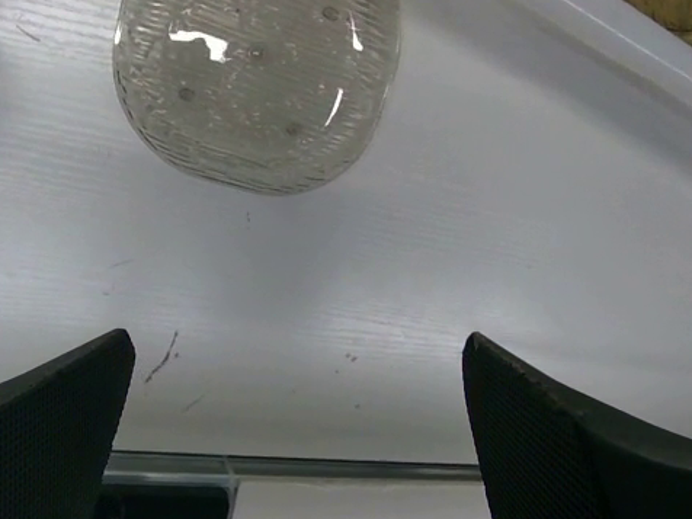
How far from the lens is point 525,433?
0.102 meters

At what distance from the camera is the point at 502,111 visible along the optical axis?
36.2cm

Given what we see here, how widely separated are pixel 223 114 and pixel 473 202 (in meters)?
0.168

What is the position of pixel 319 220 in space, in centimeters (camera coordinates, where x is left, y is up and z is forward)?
(1.7, 2.4, 35.2)

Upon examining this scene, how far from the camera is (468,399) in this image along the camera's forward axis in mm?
140

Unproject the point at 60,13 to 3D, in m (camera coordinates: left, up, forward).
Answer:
(0.143, 0.123, 0.279)

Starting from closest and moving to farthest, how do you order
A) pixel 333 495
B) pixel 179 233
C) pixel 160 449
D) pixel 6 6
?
1. pixel 6 6
2. pixel 179 233
3. pixel 160 449
4. pixel 333 495

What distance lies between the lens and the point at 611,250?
42.0 centimetres

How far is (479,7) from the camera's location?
337mm

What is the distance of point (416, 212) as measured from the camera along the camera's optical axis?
368 mm

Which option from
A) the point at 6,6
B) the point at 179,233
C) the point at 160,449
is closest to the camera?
the point at 6,6

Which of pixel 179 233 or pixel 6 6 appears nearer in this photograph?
pixel 6 6

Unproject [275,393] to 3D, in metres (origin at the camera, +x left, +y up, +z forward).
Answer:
(0.048, -0.091, 0.383)

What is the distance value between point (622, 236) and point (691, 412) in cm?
19.6

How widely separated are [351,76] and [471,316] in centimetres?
18.4

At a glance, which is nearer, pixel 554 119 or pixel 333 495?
pixel 554 119

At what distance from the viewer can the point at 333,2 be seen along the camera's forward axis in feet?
1.028

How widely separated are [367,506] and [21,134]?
1.125 feet

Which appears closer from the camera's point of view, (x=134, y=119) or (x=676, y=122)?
(x=134, y=119)

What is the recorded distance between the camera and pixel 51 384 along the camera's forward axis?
0.331 feet

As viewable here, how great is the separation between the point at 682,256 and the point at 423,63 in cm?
25.7

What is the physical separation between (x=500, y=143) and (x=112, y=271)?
25.1 centimetres

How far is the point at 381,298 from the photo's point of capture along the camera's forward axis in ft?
1.250
